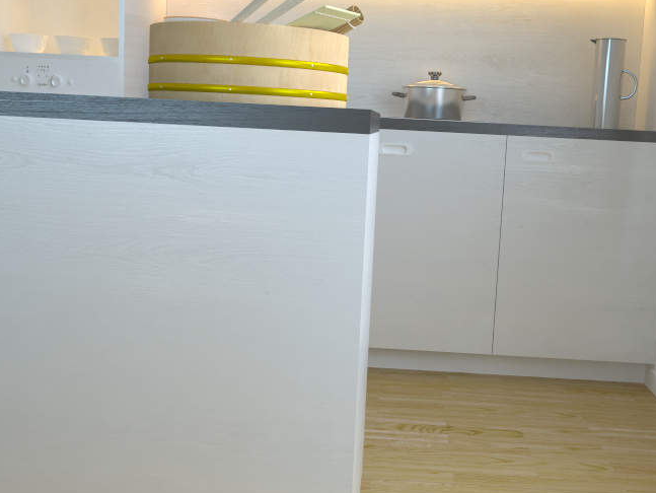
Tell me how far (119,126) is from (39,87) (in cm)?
202

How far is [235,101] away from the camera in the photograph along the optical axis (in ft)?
5.08

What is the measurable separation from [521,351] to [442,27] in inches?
55.0

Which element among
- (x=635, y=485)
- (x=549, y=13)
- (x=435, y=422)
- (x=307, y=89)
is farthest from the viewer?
(x=549, y=13)

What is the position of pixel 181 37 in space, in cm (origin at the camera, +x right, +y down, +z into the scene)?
(-25, -36, 156)

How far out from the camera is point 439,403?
9.94ft

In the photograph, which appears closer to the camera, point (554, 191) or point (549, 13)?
point (554, 191)

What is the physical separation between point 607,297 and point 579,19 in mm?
1215

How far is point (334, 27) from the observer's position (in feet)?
5.36

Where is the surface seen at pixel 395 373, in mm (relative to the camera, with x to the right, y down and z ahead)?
(256, 478, 3367)

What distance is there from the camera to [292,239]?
1.48 metres

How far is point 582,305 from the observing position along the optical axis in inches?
128

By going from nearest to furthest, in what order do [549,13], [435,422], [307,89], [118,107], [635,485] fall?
[118,107], [307,89], [635,485], [435,422], [549,13]

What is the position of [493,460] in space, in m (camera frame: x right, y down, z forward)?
(0.47, 0.60, 2.53)

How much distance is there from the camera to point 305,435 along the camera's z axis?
5.01 ft

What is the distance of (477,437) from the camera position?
2.71 meters

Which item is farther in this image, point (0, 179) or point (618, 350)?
point (618, 350)

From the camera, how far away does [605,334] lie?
3.26 metres

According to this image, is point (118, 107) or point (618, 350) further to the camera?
point (618, 350)

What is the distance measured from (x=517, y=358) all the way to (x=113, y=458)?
2.13m

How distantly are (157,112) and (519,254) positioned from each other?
80.3 inches

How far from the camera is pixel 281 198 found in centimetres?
148

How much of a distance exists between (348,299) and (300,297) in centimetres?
8
